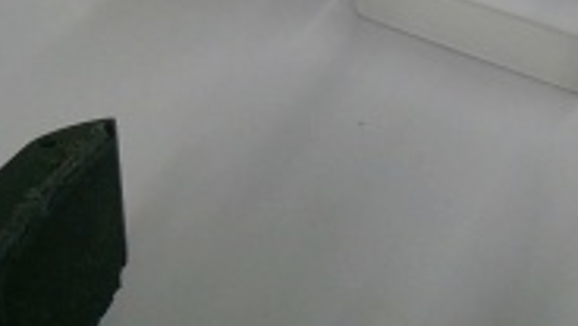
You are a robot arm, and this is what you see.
Query: What's the camera's distance to pixel (x=240, y=45)? (in inches) No need to be exact.
Result: 7 inches
Query: Check: pixel (x=127, y=92) nearer than 3 inches to camera?
Result: No
Query: Say the depth of pixel (x=425, y=211). (in inches) No need to be exact.
Result: 6 inches
Query: Distance of pixel (x=362, y=67) from the lens? (in inches) No need to be exact.
Result: 7 inches
Query: Depth of pixel (x=479, y=133) from the viewer? (in inches) No need to be exact.
Result: 7 inches
Query: At what distance from the camera does pixel (x=190, y=73) appear? (in inches) No need to be exact.
Result: 7 inches
Query: In this picture, how far from the camera is pixel (x=95, y=114)? (in inches) No need to be exact.
Result: 7 inches
